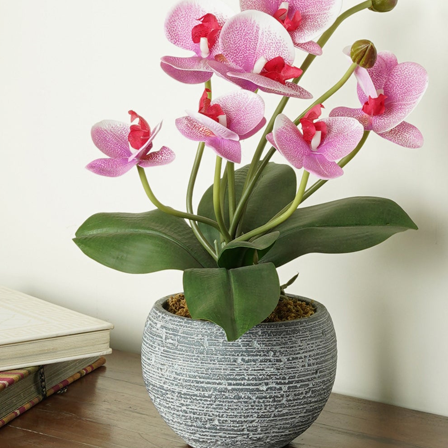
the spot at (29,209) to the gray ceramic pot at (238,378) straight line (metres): 0.38
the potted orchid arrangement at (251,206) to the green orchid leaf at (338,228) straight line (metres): 0.07
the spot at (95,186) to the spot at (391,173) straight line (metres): 0.27
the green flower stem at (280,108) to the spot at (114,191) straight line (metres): 0.28
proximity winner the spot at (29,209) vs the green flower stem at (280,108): green flower stem at (280,108)
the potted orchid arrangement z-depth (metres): 1.01
